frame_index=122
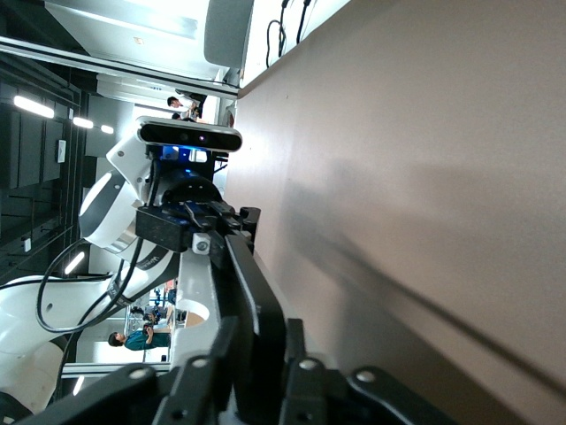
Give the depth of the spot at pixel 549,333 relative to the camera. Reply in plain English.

Close to 17 centimeters.

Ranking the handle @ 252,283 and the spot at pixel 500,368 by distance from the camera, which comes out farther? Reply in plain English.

The spot at pixel 500,368, I'd say.

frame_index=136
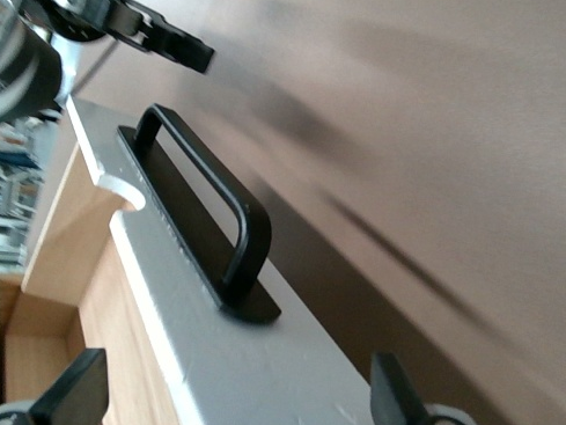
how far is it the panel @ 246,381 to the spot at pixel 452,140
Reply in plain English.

Roughly 20 centimeters in a straight line.

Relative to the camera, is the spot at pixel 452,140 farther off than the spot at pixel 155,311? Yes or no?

Yes

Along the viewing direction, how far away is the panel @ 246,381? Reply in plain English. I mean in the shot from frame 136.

About 15 centimeters from the camera.

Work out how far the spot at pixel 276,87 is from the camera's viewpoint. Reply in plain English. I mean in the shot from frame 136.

Somewhere near 43 centimeters.

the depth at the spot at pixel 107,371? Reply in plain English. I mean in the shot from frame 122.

It's roughly 133 centimeters from the lens.

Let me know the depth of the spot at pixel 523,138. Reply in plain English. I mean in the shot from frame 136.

24 centimeters or so.

